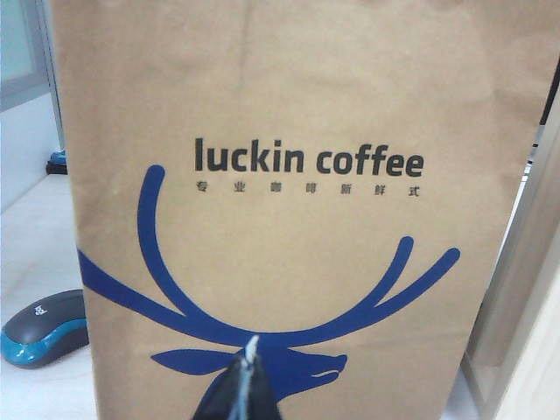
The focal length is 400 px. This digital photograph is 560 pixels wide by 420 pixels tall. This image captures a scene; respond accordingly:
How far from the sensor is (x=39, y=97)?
0.64 metres

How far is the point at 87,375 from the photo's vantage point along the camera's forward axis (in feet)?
1.05

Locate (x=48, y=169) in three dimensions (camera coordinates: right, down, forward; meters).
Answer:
(-0.399, -0.070, 0.666)

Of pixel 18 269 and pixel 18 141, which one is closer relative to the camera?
pixel 18 269

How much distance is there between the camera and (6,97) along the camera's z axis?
549mm

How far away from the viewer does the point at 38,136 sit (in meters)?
0.64

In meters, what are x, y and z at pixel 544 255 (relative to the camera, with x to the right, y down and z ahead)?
(0.162, 0.028, 0.251)

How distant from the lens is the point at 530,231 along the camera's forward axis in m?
0.28

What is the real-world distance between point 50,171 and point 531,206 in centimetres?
69.1

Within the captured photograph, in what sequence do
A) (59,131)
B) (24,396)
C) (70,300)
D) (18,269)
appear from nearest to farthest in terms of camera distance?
(24,396) → (70,300) → (18,269) → (59,131)

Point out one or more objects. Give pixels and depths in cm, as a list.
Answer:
- mouse (44, 328): 32.3 cm

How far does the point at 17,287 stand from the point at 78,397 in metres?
0.17

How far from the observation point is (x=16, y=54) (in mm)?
572

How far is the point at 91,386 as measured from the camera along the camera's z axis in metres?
0.31

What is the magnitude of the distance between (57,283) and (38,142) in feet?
1.07

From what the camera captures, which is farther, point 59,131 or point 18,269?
point 59,131

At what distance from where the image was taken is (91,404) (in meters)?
0.30

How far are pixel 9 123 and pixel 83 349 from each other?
1.263 feet
